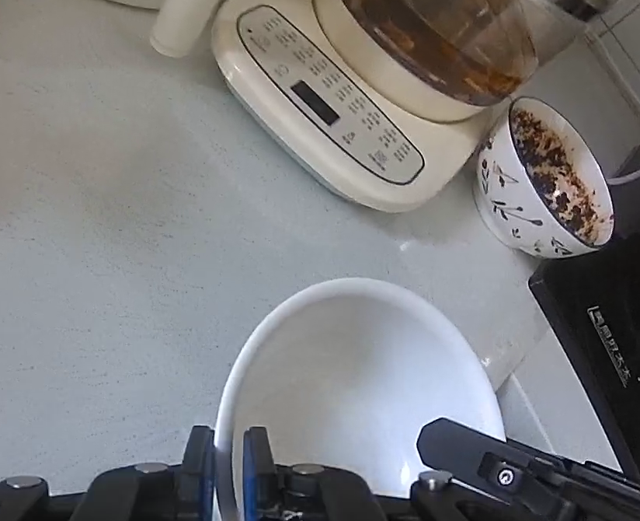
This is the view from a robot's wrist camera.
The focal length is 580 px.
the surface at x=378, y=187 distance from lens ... 315 millimeters.
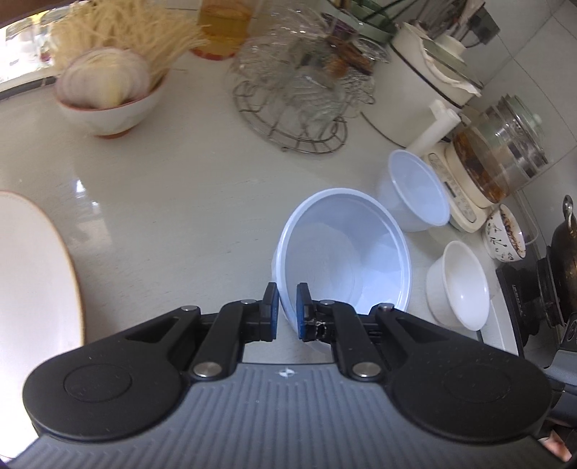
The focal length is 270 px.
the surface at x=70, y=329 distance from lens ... 105 millimeters.
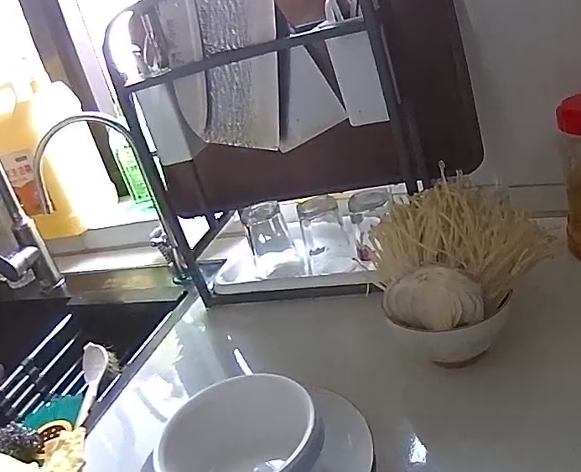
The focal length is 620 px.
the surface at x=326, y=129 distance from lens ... 628 millimeters.
